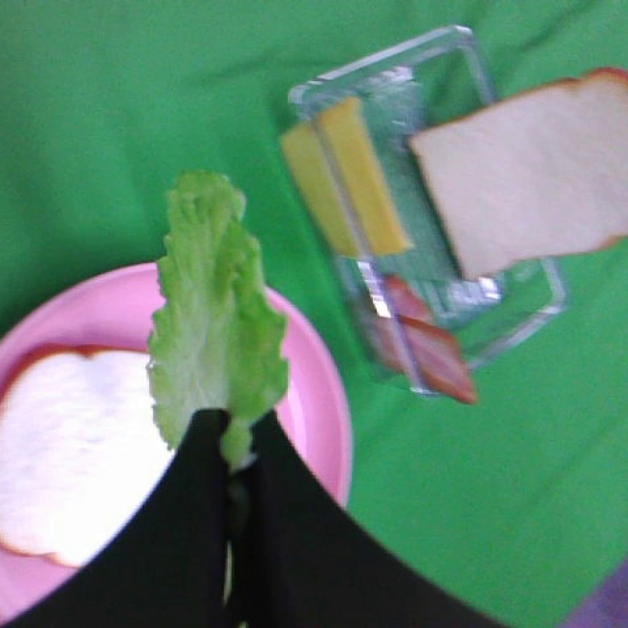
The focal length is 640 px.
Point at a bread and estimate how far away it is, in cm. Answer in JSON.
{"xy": [540, 175], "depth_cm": 37.5}
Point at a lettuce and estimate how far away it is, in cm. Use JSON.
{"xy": [226, 376], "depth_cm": 11.6}
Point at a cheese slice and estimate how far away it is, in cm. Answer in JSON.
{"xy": [340, 124], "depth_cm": 32.3}
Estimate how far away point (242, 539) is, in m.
0.094
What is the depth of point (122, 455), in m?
0.310
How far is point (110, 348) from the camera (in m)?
0.319
